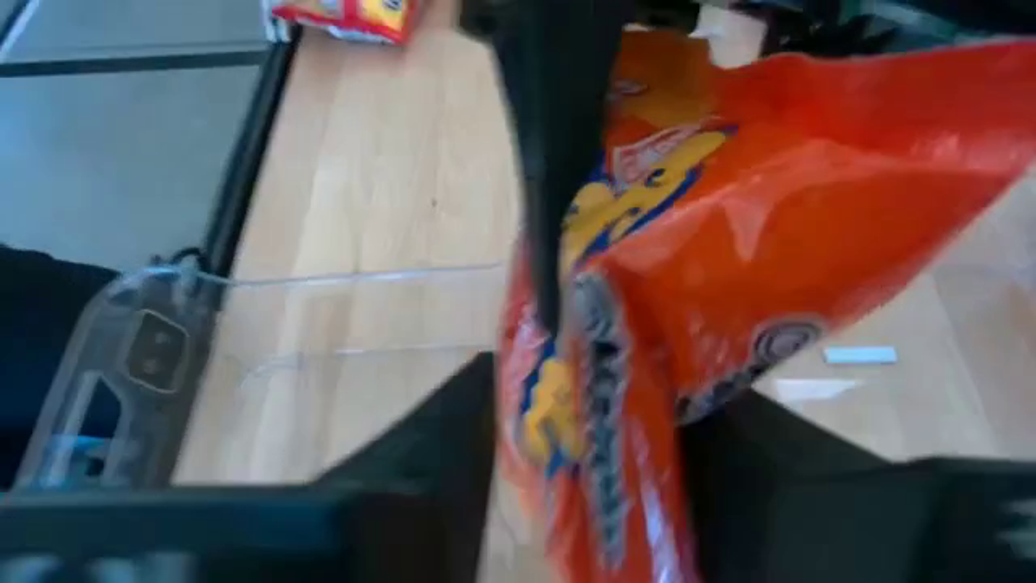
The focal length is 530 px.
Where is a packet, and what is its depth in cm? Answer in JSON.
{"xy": [365, 23], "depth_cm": 44.6}
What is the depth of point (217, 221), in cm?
38.8
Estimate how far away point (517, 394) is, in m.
0.088
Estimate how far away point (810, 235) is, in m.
0.064
